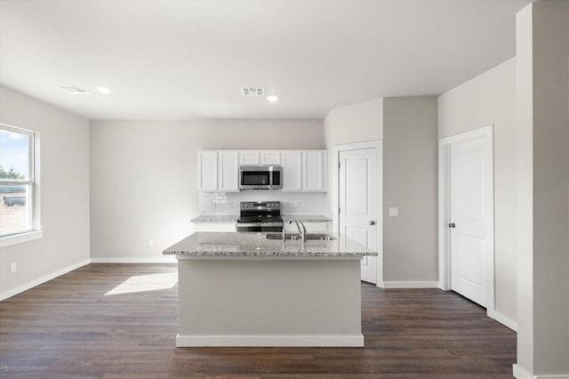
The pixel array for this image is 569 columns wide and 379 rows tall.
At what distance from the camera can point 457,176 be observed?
4.23m

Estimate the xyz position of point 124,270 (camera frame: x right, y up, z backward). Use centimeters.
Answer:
(-262, -134, -540)

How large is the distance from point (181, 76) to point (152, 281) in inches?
116

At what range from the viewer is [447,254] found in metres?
4.39

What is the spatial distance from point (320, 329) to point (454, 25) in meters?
2.72

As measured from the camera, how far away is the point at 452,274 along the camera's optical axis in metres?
4.34

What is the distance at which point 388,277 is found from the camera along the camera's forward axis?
4.51 metres

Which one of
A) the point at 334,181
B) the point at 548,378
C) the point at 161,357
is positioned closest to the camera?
the point at 548,378

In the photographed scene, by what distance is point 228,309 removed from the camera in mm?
2896

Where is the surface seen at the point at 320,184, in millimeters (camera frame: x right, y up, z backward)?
(626, 85, -5711)

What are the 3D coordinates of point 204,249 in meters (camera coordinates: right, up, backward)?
(-0.68, -0.51, -2.77)

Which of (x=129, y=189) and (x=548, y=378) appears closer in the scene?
(x=548, y=378)

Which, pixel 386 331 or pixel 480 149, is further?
pixel 480 149

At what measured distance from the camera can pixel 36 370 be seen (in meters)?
2.51

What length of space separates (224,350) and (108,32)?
9.10 ft

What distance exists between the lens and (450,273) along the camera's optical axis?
4.39 metres

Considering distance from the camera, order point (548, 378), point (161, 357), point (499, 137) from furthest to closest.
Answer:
point (499, 137) → point (161, 357) → point (548, 378)

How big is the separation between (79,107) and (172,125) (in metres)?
1.47

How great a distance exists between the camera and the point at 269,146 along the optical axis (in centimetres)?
603

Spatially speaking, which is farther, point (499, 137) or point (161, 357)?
point (499, 137)

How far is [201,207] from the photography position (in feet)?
19.6

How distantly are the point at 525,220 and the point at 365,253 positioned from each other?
1141mm

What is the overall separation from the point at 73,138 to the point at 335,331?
17.2ft
